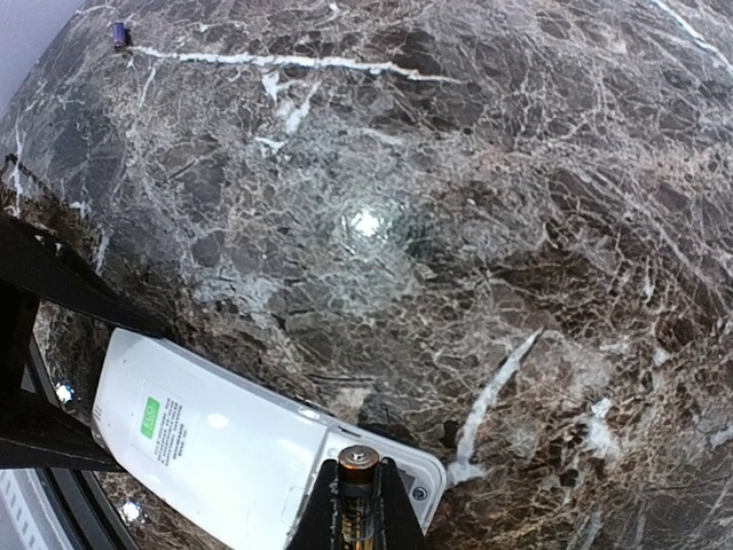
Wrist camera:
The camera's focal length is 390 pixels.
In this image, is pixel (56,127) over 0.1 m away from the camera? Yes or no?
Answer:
Yes.
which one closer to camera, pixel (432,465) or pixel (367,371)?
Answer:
pixel (432,465)
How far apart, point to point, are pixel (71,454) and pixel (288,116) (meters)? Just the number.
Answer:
0.166
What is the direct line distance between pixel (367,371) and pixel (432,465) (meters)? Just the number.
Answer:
0.036
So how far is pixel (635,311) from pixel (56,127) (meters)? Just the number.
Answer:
0.391
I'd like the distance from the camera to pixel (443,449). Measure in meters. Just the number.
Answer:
0.108
